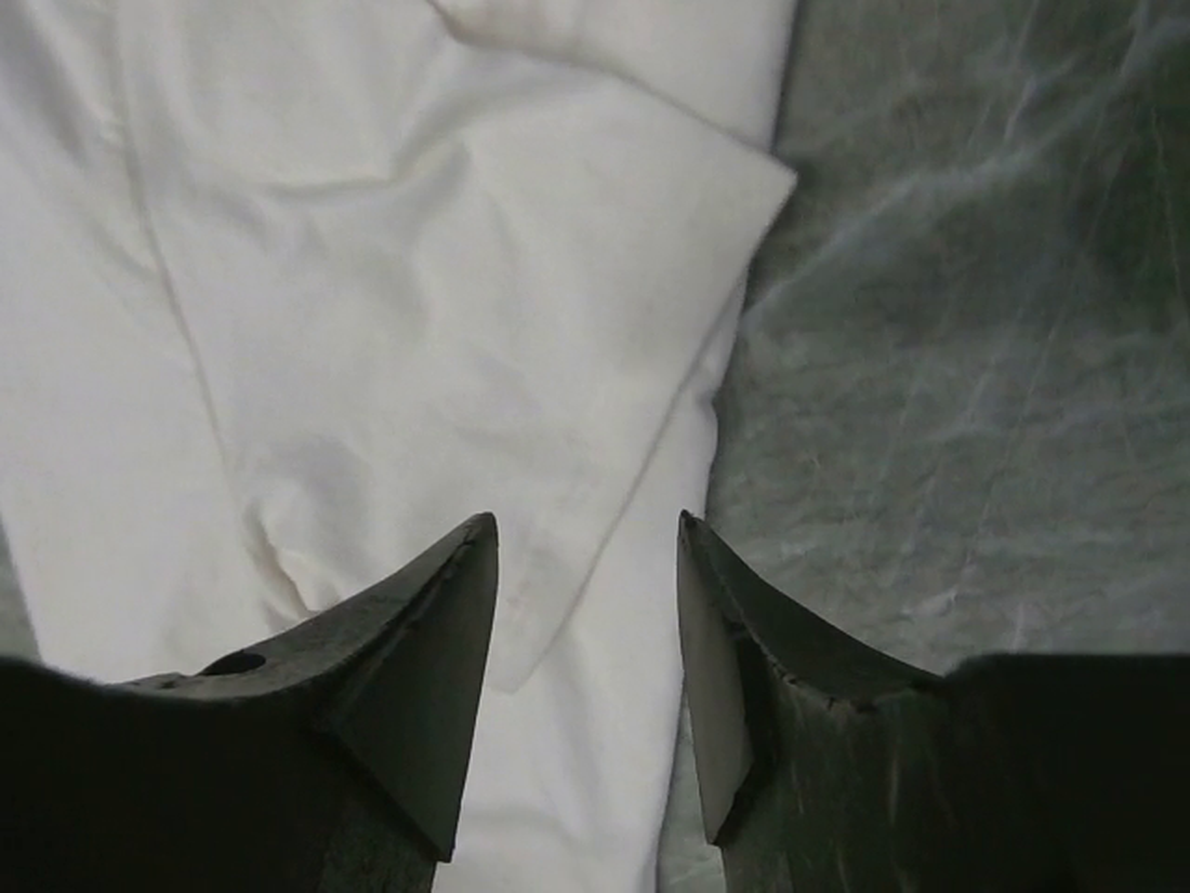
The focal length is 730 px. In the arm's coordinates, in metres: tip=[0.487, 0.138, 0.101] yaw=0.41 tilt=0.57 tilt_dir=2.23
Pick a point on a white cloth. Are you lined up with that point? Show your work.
White cloth: pixel (361, 274)
Where the gripper would land: (635, 422)
Error right in the image ~ -0.082 m
Error up in the image ~ 0.043 m
Image right, in the arm's axes = (cos(yaw), sin(yaw)) = (cos(0.41), sin(0.41)) = (0.917, 0.399)
Image up, in the arm's axes = (-sin(yaw), cos(yaw)) = (-0.399, 0.917)
Move = error right * image right + error up * image up = -0.082 * (0.917, 0.399) + 0.043 * (-0.399, 0.917) = (-0.092, 0.007) m
Goal = tip + move = (0.487, 0.138) + (-0.092, 0.007) = (0.395, 0.145) m
Distance to move = sqrt((-0.092)**2 + 0.007**2) = 0.092 m
Lined up (within 0.02 m)? 0.092 >= 0.02, so no
